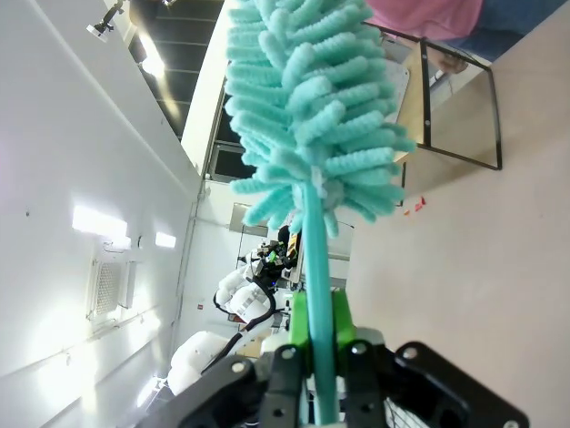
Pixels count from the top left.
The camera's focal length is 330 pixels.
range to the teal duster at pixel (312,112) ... 13 cm
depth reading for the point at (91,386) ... 252 cm
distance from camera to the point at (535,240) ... 37 cm
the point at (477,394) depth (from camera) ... 7 cm
